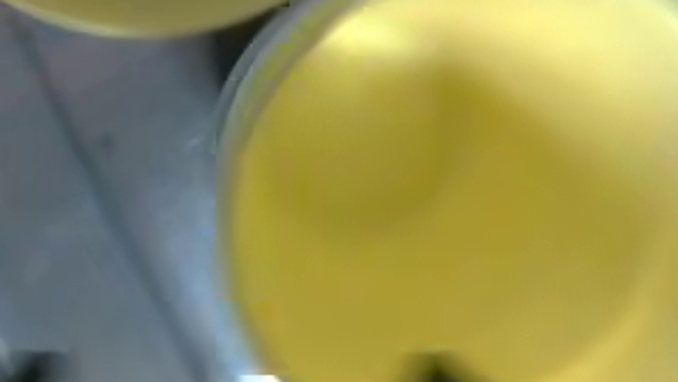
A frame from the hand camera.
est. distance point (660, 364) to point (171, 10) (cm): 10.7
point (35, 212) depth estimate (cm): 21.8
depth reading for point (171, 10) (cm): 15.1
